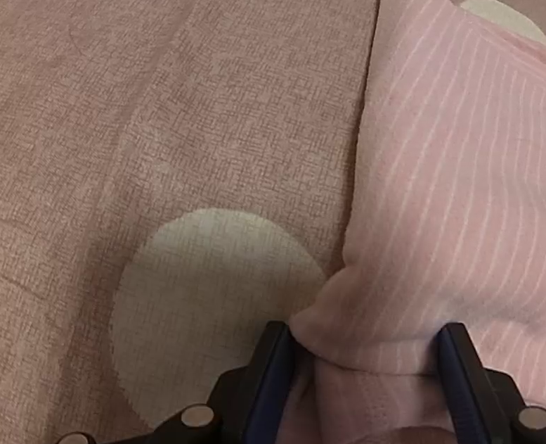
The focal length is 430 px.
> Is the gap between the camera and the pink striped garment @ [542, 203] smaller than 3 inches? Write 1 for yes and 0 for no.
0
> i need the depth for the mauve bedspread @ [86, 106]
(in inches) Answer in a sentence.
I'd estimate 5.3 inches.
> What's the z-distance of the surface at [533, 296] from the camera (inches)? Answer in a sentence.
Its depth is about 4.1 inches.
> Quick one: depth of the surface at [459, 165] (inches)? Tell me briefly.
4.5 inches.
> I want to know how far the pink striped garment @ [542, 203] is from the mauve bedspread @ [86, 106]. (in inches) Answer in a sentence.
That's roughly 6.1 inches.
